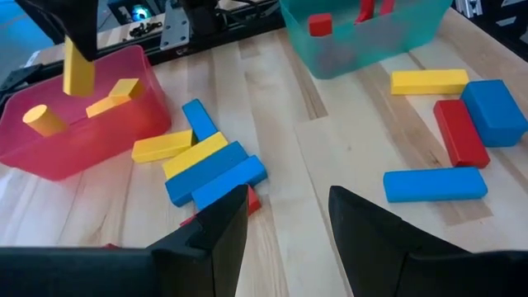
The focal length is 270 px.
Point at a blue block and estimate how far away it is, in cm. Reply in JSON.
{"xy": [444, 184], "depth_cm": 22.2}
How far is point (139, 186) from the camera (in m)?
0.306
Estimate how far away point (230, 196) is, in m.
0.091
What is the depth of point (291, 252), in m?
0.230
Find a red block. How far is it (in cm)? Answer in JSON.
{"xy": [466, 149], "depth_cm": 23.6}
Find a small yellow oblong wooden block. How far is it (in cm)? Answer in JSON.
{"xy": [162, 147], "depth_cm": 31.4}
